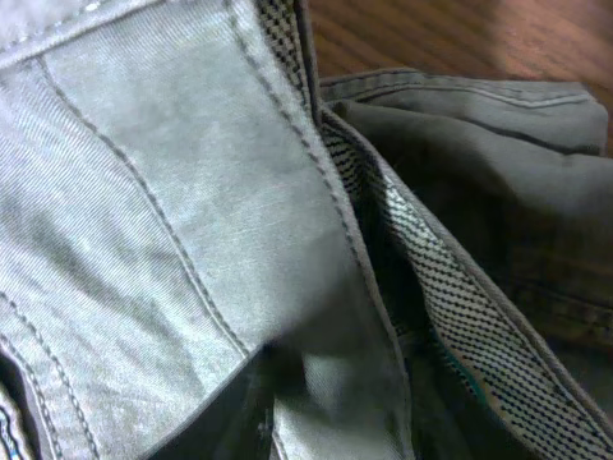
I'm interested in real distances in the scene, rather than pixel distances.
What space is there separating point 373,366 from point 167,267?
0.059m

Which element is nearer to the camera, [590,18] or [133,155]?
[133,155]

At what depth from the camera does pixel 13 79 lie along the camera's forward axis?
105 millimetres

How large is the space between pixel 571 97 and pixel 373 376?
0.111 meters

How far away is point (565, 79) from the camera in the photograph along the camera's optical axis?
132 millimetres

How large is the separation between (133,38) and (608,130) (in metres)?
0.145

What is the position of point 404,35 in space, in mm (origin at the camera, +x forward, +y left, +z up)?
(140, -34, 67)

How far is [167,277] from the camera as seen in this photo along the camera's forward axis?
0.377 ft

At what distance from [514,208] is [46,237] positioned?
142 millimetres

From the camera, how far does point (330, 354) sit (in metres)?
0.095

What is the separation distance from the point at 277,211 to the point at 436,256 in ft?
0.118

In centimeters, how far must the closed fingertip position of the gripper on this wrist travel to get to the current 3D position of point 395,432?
2.0

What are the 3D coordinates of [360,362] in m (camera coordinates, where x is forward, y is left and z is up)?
(0.094, -0.013, -0.030)

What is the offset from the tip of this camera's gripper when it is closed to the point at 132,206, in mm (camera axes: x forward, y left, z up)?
(15, 52, 41)

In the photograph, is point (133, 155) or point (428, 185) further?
point (428, 185)

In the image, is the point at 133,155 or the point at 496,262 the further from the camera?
the point at 496,262

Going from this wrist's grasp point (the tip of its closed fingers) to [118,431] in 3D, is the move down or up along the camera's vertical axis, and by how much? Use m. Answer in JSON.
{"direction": "down", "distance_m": 0.035}

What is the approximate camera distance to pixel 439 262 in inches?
3.49

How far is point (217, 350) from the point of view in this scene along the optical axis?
0.116 m

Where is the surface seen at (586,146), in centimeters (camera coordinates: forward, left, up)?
(12.9, -9.3, 2.8)

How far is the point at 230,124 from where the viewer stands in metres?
0.090

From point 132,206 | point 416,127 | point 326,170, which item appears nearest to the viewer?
point 326,170

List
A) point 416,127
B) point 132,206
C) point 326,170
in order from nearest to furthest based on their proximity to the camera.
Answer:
point 326,170
point 132,206
point 416,127

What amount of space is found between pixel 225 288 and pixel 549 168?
0.103 m

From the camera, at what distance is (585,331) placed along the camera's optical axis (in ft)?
0.437

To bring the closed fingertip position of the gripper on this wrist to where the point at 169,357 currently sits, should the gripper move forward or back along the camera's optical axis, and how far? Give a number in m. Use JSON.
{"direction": "forward", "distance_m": 0.034}

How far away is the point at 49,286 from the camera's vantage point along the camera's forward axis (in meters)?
0.135
